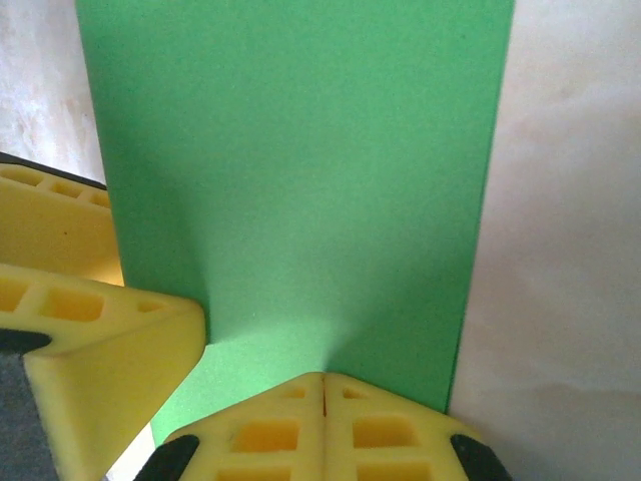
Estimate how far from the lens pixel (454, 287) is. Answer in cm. Around 6.5 centimeters.
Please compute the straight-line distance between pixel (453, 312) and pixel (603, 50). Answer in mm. About 41 millimeters, straight-line.
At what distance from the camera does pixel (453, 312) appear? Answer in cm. 6.6 centimeters, roughly.
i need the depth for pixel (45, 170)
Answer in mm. Maybe 124 millimeters.
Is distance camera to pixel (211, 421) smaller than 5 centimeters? No.
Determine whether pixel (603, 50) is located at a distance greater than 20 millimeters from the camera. Yes.
